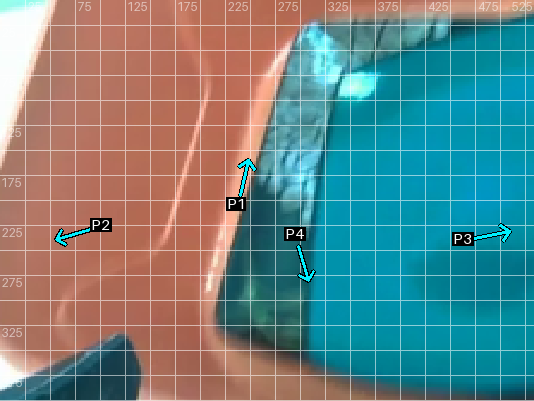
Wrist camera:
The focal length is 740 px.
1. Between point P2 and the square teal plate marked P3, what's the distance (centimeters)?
22.2 cm
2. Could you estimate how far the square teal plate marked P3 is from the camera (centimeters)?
31.4 cm
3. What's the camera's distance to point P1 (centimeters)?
47.5 cm
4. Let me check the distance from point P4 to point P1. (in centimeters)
12.2 cm
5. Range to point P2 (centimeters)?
38.6 cm
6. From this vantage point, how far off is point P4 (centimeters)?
37.7 cm
